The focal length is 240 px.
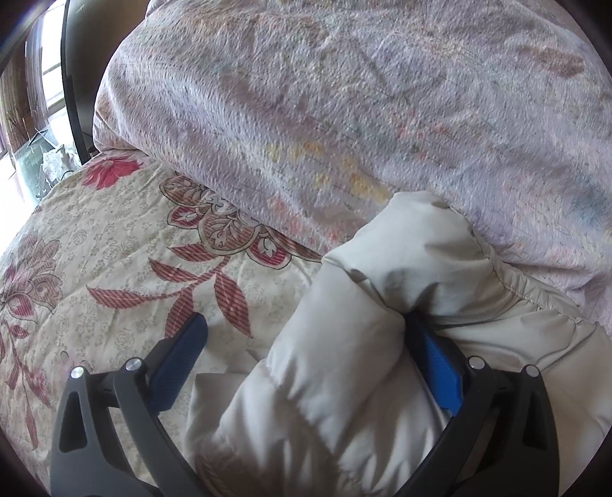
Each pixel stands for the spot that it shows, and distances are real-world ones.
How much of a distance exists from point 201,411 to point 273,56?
19.1 centimetres

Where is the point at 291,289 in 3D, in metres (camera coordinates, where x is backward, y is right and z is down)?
(-0.129, -0.008, 0.022)

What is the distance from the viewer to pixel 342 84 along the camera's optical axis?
0.336 feet

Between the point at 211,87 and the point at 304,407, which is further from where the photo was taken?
the point at 211,87

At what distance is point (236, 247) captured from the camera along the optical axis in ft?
0.455

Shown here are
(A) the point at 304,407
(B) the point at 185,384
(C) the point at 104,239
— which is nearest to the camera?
(A) the point at 304,407

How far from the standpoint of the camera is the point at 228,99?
4.17 inches

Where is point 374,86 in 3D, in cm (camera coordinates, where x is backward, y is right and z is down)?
(-10.0, 3.7, -8.8)

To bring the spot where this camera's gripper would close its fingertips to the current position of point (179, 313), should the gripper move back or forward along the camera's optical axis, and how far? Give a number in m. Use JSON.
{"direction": "back", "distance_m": 0.022}

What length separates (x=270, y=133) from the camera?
11.0cm

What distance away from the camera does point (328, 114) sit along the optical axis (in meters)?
0.106

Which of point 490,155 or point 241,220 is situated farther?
point 241,220

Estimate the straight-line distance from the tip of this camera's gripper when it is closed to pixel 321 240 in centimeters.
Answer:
4.1

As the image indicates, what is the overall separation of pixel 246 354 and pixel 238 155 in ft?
0.350

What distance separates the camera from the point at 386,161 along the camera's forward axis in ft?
0.352

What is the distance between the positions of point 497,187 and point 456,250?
63 mm

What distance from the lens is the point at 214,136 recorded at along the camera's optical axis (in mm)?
121

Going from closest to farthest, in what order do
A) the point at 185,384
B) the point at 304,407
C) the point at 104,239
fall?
the point at 304,407
the point at 185,384
the point at 104,239

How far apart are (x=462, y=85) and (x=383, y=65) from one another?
0.154 feet

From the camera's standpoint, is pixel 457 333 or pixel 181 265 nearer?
pixel 457 333

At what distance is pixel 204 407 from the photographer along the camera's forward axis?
0.083m

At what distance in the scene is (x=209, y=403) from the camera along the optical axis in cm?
8.6

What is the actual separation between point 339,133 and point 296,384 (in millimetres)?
113

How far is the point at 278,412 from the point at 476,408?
0.209 ft

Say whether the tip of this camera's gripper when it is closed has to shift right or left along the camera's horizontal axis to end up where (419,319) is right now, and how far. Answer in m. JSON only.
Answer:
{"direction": "right", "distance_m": 0.052}

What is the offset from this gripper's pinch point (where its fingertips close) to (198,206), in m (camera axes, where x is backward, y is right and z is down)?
(-0.022, -0.075, -0.066)

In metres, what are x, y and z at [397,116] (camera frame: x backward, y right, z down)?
(-0.102, 0.048, -0.070)
